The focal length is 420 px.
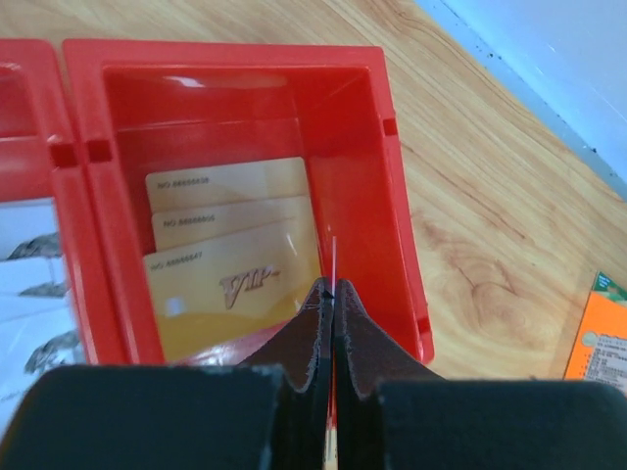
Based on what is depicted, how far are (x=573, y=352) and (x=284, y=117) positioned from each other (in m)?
0.308

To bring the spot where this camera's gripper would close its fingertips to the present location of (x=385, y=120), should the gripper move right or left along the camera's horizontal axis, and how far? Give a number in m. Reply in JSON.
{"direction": "right", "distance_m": 0.024}

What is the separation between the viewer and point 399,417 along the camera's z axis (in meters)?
0.031

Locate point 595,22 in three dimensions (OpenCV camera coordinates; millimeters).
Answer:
(190, -144, 273)

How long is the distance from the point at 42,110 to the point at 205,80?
5.4 centimetres

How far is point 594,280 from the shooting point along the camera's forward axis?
363 mm

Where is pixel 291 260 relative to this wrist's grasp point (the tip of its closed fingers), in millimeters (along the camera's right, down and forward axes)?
(-19, -4, 89)

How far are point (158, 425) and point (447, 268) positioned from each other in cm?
28.3

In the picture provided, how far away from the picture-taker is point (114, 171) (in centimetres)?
13.5

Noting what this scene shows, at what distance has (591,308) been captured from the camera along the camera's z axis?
35.1cm

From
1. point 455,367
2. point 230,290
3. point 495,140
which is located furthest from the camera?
point 495,140

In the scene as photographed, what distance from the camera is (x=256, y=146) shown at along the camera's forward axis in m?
0.234

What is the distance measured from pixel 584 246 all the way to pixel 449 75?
198mm

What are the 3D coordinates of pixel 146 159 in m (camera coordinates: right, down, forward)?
(-0.081, -0.037, 0.210)

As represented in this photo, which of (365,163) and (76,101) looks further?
(365,163)

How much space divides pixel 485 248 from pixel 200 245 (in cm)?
20.6

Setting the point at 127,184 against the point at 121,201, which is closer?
the point at 121,201

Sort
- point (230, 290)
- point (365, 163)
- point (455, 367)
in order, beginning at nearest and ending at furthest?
point (365, 163), point (230, 290), point (455, 367)

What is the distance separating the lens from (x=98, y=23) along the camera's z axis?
0.207 metres

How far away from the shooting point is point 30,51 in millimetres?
128

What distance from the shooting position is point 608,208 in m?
0.375

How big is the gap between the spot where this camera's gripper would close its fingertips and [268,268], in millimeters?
89

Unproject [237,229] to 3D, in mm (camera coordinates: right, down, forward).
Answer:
(-40, -3, 227)

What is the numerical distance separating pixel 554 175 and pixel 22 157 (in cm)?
36.4

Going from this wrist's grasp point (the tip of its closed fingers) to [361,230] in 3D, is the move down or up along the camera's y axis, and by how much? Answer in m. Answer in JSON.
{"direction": "up", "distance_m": 0.021}

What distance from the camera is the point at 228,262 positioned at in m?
0.223

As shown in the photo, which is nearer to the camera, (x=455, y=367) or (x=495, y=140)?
(x=455, y=367)
